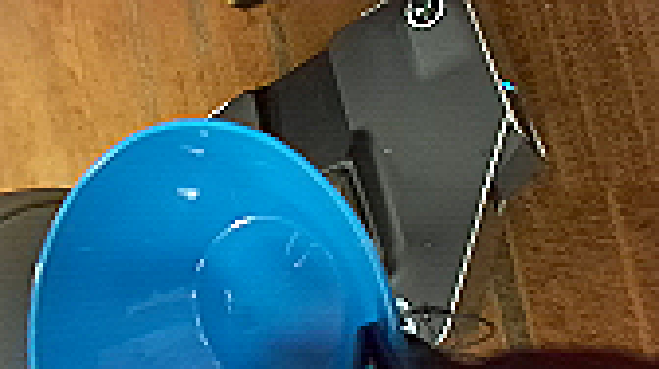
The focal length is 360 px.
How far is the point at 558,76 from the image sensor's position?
2.198 feet

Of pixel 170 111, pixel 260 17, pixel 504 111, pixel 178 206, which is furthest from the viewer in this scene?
pixel 170 111

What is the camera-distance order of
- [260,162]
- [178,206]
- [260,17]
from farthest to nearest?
[260,17]
[178,206]
[260,162]

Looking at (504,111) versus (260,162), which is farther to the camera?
(504,111)

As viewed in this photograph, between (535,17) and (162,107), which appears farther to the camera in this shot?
(162,107)

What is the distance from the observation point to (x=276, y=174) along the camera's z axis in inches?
6.05

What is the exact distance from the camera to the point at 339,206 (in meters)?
0.130

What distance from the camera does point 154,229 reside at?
7.02 inches

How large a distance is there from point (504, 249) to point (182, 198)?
73.4cm

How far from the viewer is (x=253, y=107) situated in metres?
0.708

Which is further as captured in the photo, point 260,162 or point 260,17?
point 260,17

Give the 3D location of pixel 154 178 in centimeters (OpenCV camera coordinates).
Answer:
(-8.2, -0.3, 16.6)

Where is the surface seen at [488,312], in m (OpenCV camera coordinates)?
(0.350, 0.280, 0.777)

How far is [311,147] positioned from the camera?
0.652m

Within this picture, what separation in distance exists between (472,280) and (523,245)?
0.931 ft

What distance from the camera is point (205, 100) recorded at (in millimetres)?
1154

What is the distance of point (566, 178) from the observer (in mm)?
681

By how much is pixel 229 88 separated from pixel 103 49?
73.4 cm

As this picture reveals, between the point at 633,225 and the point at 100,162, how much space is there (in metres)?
0.816

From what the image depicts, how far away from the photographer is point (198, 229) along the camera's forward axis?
190mm

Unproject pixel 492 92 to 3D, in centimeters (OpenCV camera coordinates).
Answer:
(21.4, -12.2, 46.4)

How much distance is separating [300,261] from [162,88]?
1286mm

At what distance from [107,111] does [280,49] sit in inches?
35.90
